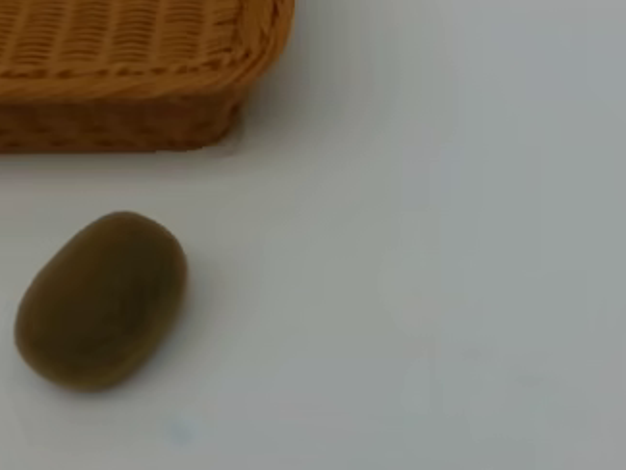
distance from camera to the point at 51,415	46 centimeters
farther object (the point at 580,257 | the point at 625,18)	The point at 625,18
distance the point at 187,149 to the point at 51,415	16 centimeters
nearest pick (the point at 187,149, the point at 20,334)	The point at 20,334
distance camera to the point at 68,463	44 centimeters
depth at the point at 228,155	55 centimeters
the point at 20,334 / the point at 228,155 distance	14 centimeters
